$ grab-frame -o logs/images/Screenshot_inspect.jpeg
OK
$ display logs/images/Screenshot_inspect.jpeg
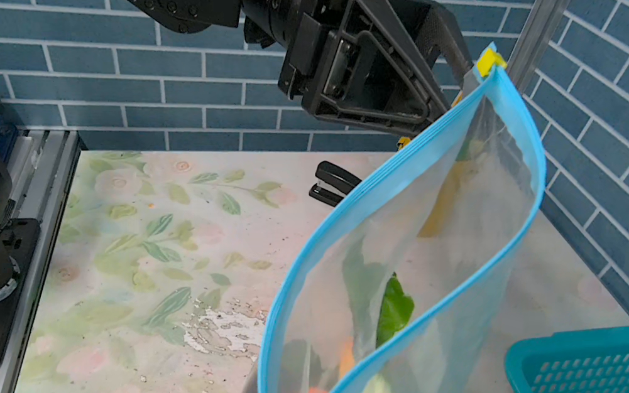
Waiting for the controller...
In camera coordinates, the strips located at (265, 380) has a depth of 9.4 cm.
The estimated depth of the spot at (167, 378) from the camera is 38.3 cm.
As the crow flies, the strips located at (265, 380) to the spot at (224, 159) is 60.5 cm.
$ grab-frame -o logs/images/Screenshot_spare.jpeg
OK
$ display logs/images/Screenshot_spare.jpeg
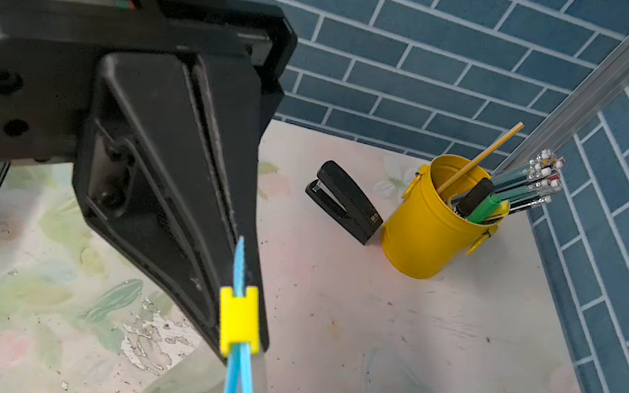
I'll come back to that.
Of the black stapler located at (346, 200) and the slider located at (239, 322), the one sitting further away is the black stapler.
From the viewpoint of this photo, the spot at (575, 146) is 69.7 cm away.
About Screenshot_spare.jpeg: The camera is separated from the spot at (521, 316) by 58.0 cm.
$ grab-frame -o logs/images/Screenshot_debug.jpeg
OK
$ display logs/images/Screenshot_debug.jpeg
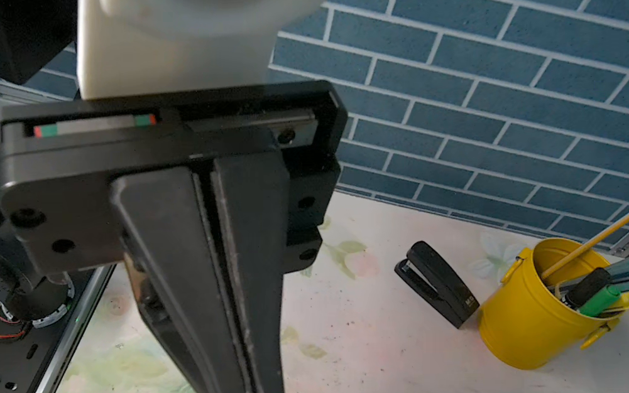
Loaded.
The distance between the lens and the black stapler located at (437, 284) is 51.5 cm.
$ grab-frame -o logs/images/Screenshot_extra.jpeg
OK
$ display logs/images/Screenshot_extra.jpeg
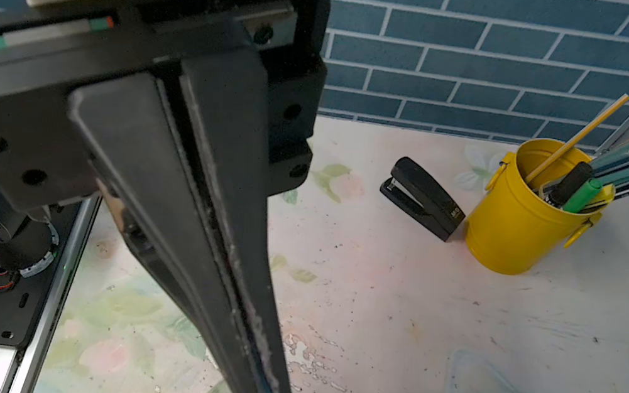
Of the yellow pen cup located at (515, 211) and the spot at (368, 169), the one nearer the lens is the yellow pen cup located at (515, 211).
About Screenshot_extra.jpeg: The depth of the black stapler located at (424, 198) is 52.7 cm.
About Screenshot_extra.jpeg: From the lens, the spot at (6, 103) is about 8.5 cm away.
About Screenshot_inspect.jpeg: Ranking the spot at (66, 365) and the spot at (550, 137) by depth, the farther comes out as the spot at (550, 137).
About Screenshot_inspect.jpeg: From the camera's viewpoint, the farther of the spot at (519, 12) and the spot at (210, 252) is the spot at (519, 12).
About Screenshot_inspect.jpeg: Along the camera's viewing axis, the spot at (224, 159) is 67.7 cm out.
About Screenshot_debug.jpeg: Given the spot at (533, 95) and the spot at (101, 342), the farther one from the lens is the spot at (533, 95).
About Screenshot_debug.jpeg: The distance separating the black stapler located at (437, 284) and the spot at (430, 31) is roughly 27.1 cm.
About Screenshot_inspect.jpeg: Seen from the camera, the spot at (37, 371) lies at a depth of 36.4 cm.
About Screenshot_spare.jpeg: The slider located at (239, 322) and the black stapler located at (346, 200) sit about 44.4 cm from each other.
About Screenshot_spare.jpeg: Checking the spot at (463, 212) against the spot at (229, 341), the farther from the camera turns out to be the spot at (463, 212).
